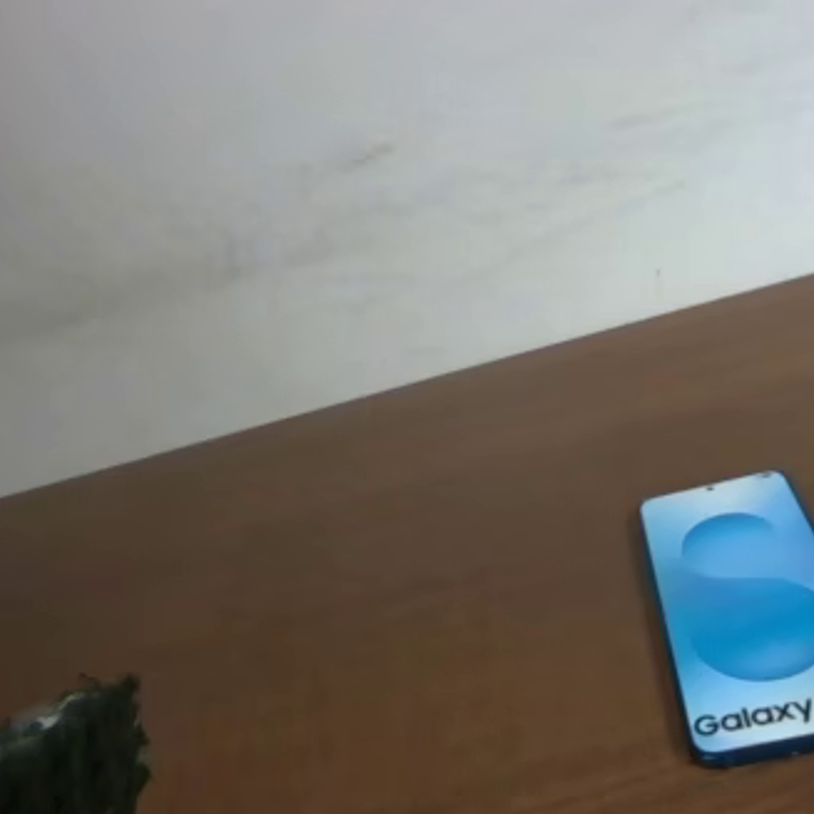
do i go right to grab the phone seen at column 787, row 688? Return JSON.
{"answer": true}
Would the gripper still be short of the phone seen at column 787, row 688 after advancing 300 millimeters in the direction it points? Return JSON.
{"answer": false}
